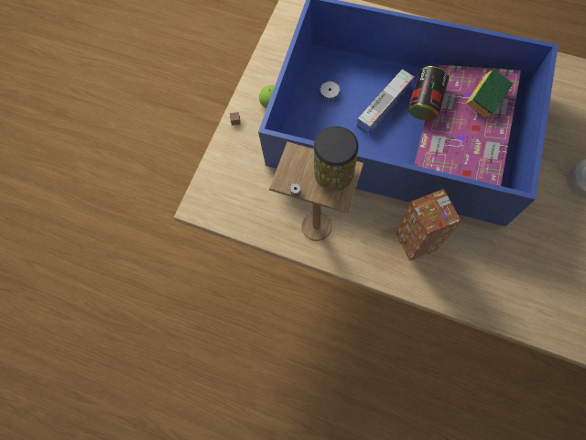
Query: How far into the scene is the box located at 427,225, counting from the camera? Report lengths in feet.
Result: 3.2
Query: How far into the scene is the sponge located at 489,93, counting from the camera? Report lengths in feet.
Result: 3.8
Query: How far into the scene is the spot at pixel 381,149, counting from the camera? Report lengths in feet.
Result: 4.1
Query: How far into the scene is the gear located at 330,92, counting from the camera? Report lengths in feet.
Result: 4.2
